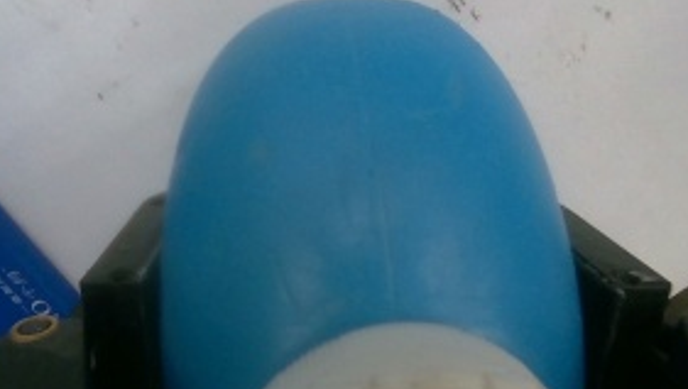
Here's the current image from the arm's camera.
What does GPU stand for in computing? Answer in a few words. Graphics processing unit
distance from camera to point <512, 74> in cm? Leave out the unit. 22.1
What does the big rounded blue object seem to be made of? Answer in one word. Plastic
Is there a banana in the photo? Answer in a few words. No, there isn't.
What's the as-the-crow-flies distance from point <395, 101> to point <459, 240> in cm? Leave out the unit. 2.3
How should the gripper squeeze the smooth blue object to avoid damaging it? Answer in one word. Gently
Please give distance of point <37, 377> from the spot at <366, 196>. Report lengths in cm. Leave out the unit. 4.7
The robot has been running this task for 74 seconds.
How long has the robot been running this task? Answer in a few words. 74 seconds
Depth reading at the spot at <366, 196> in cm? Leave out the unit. 7.3
